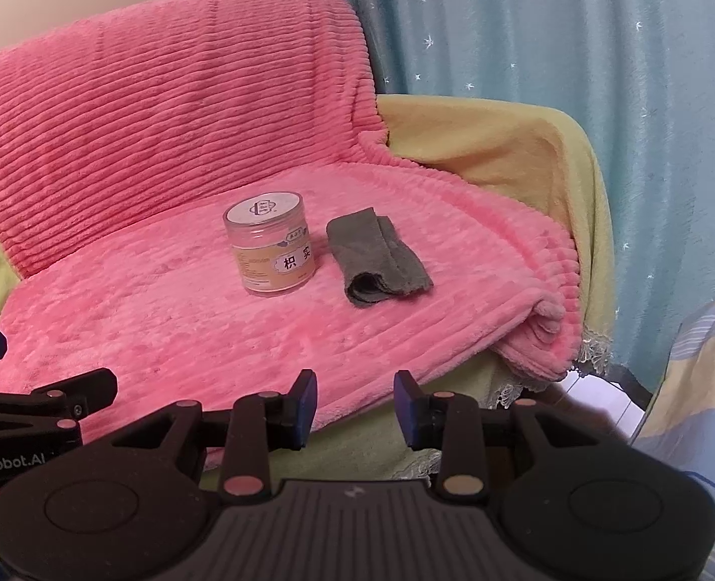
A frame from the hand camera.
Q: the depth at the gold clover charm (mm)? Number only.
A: no gold clover charm in view
